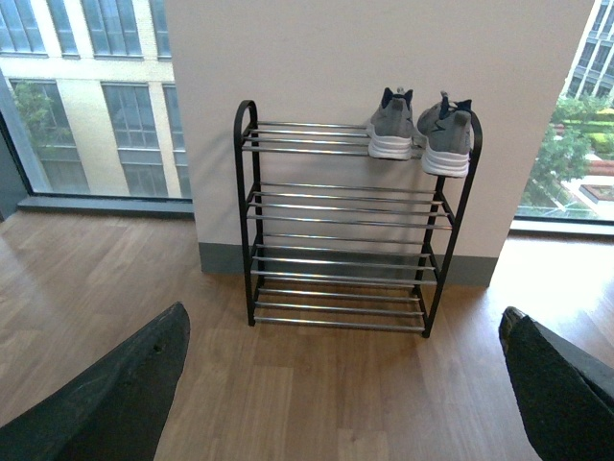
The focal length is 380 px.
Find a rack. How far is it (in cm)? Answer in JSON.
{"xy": [317, 273], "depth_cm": 110.6}
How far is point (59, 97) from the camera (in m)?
1.34
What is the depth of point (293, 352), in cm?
91.9
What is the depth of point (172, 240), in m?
1.34
